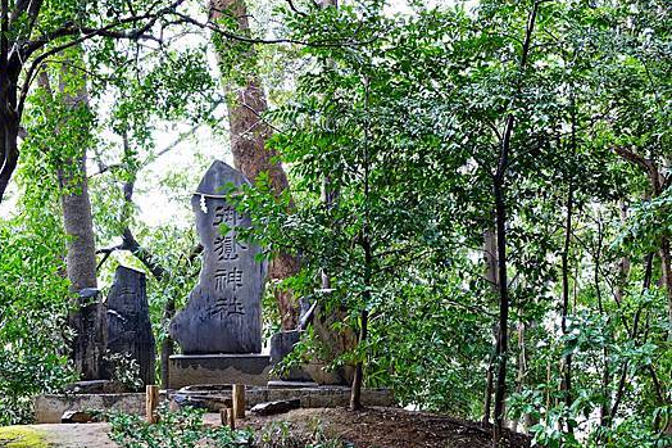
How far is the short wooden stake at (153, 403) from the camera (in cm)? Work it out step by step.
Endpoints: (152, 384), (152, 423)
True size ≈ 33.3 cm
Apparent size = 423 - 384 = 39 px
Focal length ≈ 820 px
Distance = focal length * true size / apparent size = 820 * 33.3 / 39 = 700.2 cm
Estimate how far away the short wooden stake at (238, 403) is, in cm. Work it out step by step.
Endpoints: (238, 383), (238, 418)
True size ≈ 31.4 cm
Apparent size = 418 - 383 = 35 px
Distance = focal length * true size / apparent size = 820 * 31.4 / 35 = 735.7 cm
